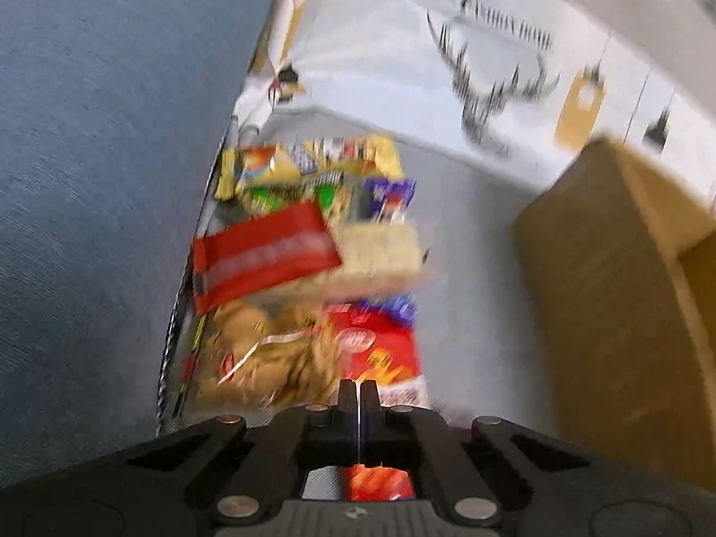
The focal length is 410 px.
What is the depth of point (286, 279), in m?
0.199
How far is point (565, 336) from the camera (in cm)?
27.5
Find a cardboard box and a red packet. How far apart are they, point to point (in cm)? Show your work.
Cardboard box: at (667, 369), depth ≈ 18.3 cm
Red packet: at (254, 255), depth ≈ 20.7 cm
Offset in the image plane ≈ 24.4 cm
Depth offset = 20.7 - 18.3 = 2.4 cm
Total distance = √(offset in the image plane² + depth offset²) = √(24.4² + 2.4²) = 24.5 cm
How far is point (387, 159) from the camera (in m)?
0.257
